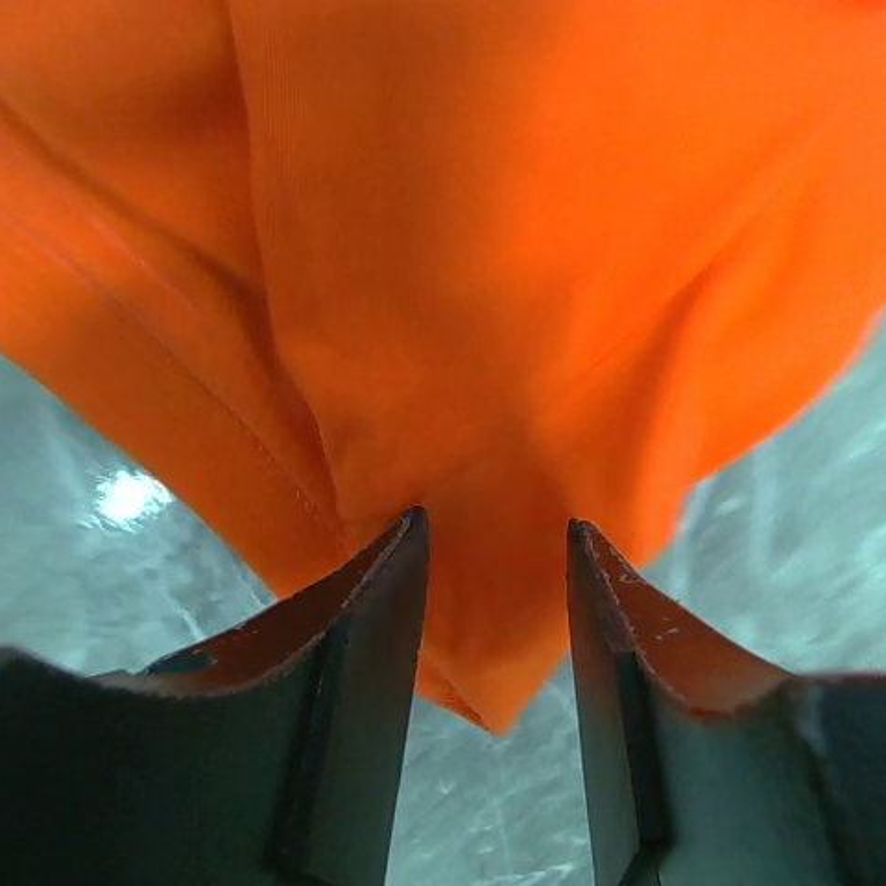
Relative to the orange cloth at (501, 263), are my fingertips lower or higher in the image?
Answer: lower
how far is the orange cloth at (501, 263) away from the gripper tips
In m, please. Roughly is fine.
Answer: 0.05 m
